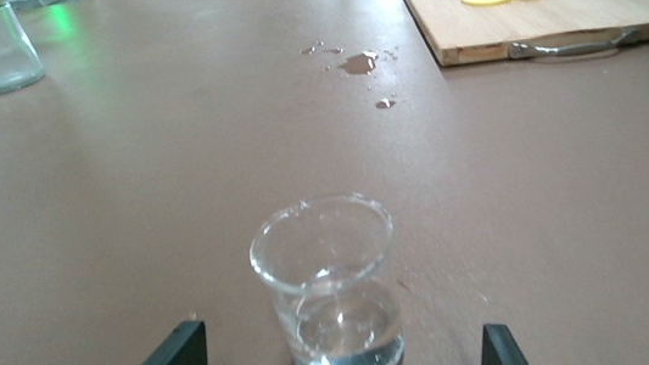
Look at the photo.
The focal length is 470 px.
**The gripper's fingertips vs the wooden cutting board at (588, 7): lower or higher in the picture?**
lower

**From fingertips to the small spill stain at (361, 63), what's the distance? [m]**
0.325 meters

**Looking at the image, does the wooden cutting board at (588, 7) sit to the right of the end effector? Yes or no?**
yes

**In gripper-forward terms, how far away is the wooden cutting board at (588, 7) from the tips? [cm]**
31.9 centimeters

